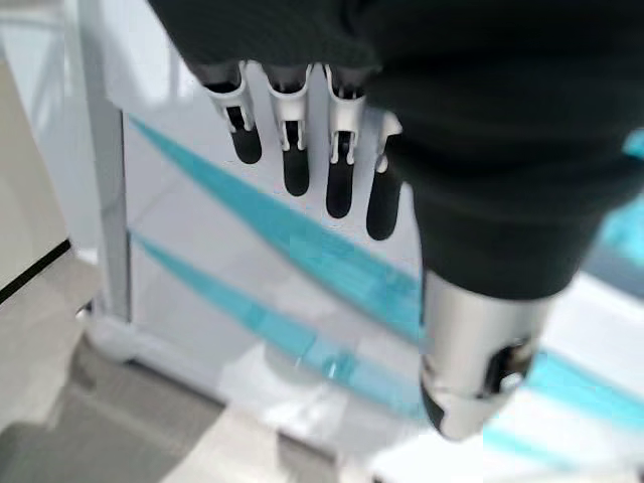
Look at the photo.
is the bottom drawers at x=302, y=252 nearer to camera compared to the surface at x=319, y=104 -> No.
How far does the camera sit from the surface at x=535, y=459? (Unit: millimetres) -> 243 millimetres.
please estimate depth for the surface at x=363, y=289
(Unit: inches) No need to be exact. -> 7 inches.
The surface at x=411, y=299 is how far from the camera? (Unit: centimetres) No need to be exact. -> 18 centimetres.
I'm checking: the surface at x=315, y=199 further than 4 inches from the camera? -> Yes.
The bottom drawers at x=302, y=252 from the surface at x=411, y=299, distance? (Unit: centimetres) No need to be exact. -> 7 centimetres.
